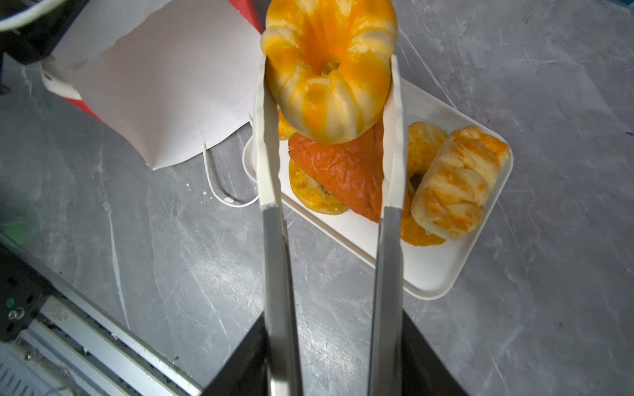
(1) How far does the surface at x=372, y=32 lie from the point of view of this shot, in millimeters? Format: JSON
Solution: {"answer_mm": 114}
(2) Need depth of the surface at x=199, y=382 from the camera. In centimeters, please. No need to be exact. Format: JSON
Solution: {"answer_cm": 26}
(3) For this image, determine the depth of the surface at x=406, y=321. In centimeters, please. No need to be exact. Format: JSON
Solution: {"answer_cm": 8}
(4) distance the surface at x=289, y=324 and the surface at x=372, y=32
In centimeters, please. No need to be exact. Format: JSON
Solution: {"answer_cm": 13}
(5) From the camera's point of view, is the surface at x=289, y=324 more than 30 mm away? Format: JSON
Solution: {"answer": true}
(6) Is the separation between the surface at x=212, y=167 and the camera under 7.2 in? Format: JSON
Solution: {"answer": false}
